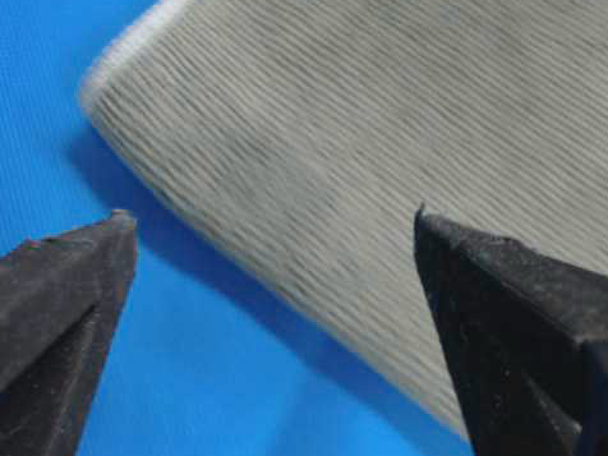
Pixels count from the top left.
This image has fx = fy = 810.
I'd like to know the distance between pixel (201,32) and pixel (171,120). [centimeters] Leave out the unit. 2.6
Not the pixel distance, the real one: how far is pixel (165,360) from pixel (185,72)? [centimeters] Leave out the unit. 7.4
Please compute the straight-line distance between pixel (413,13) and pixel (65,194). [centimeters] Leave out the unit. 10.4
